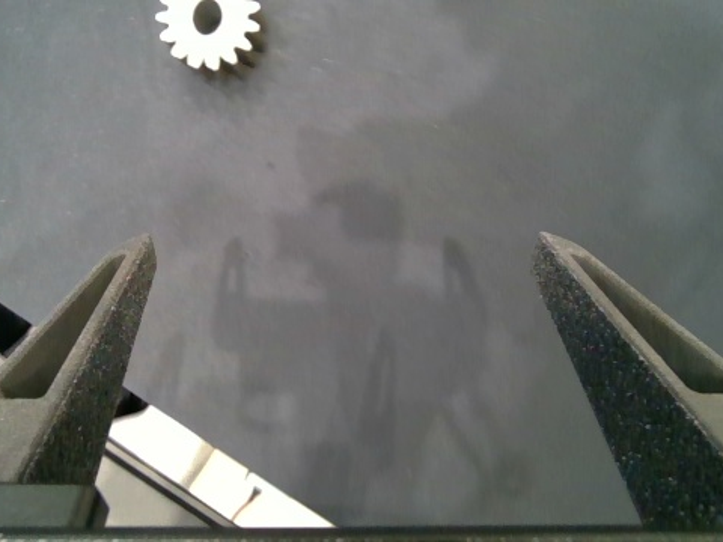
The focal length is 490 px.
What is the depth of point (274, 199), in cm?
23.6
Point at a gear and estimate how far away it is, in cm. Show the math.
Location: (210, 24)
Endpoints: (160, 35), (247, 35)
Size in the image = 247 - 160 = 87 px
Real size ≈ 3.8 cm
Depth = focal length · real size / size in the image = 490 · 3.8 / 87 = 21.4 cm
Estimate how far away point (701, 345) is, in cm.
8.5
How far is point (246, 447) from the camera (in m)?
0.258
